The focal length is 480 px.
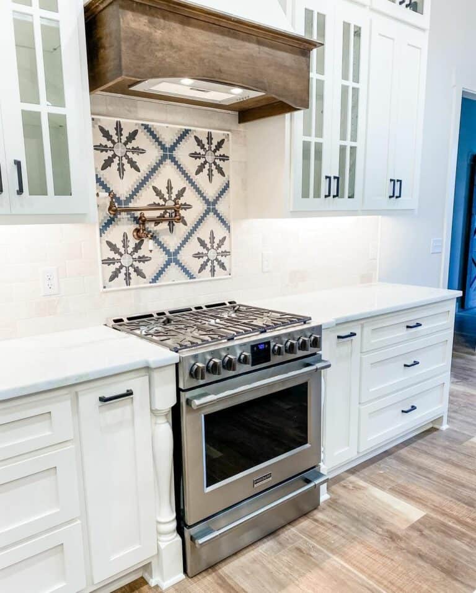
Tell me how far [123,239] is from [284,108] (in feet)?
3.38

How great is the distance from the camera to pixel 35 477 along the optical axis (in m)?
1.59

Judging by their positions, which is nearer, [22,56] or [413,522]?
[22,56]

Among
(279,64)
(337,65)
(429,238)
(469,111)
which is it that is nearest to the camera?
(279,64)

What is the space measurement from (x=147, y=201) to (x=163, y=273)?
0.37 meters

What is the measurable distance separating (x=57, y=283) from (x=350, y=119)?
1.85 m

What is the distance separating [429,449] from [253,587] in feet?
5.21

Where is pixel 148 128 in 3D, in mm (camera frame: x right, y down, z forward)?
(-434, -814, 2330)

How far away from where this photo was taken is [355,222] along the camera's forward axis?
3.36 m

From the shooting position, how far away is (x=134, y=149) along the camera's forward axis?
2.30 metres

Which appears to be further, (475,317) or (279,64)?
(475,317)

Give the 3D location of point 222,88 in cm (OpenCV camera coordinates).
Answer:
(-7, -92, 212)

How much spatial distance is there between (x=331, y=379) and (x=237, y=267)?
83 centimetres

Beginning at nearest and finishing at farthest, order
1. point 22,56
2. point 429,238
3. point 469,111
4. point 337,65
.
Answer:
point 22,56, point 337,65, point 429,238, point 469,111

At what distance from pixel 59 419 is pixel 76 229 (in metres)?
0.93

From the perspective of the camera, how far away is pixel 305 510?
237cm

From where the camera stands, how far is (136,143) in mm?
2299

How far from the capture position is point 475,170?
605 centimetres

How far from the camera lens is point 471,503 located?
2.46 metres

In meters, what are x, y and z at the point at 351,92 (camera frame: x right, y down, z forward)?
(0.64, -1.16, 2.74)

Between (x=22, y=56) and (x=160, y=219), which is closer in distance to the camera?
(x=22, y=56)

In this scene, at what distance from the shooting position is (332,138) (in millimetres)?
2686

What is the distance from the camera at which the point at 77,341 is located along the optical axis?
2.03 meters
